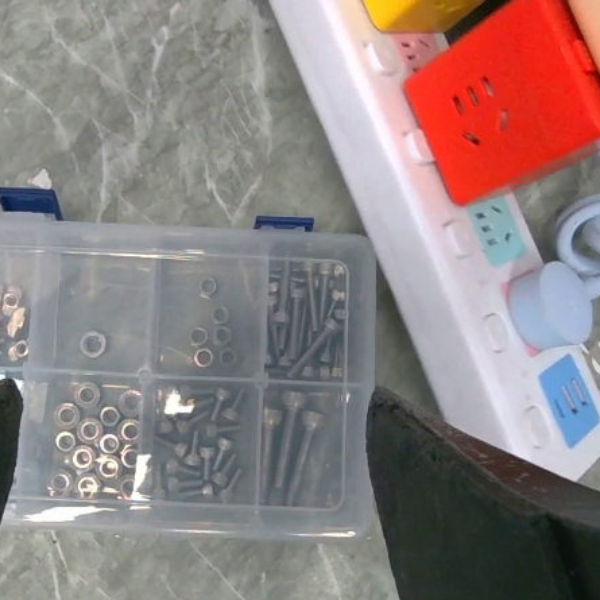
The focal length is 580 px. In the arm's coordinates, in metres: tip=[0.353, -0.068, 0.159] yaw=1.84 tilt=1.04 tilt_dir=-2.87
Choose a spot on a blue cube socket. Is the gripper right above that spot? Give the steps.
Blue cube socket: pixel (561, 380)
Going straight down, the gripper lands at: (206, 405)
Error right in the image: about 0.146 m
Error up in the image: about 0.010 m
Image right, in the arm's axes = (cos(yaw), sin(yaw)) = (cos(1.84), sin(1.84)) = (-0.266, 0.964)
Image up, in the arm's axes = (-sin(yaw), cos(yaw)) = (-0.964, -0.266)
Move = error right * image right + error up * image up = 0.146 * (-0.266, 0.964) + 0.010 * (-0.964, -0.266) = (-0.048, 0.138) m
Target = tip + move = (0.353, -0.068) + (-0.048, 0.138) = (0.305, 0.070) m
Length of the move = sqrt((-0.048)^2 + 0.138^2) = 0.146 m
Lined up (within 0.02 m)? 0.146 >= 0.02, so no
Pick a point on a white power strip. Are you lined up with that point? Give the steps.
White power strip: pixel (518, 394)
Going straight down, the gripper lands at: (206, 405)
Error right in the image: about 0.124 m
Error up in the image: about 0.004 m
Image right, in the arm's axes = (cos(yaw), sin(yaw)) = (cos(1.84), sin(1.84)) = (-0.266, 0.964)
Image up, in the arm's axes = (-sin(yaw), cos(yaw)) = (-0.964, -0.266)
Move = error right * image right + error up * image up = 0.124 * (-0.266, 0.964) + 0.004 * (-0.964, -0.266) = (-0.037, 0.118) m
Target = tip + move = (0.353, -0.068) + (-0.037, 0.118) = (0.316, 0.050) m
Length of the move = sqrt((-0.037)^2 + 0.118^2) = 0.124 m
Lined up (within 0.02 m)? 0.124 >= 0.02, so no
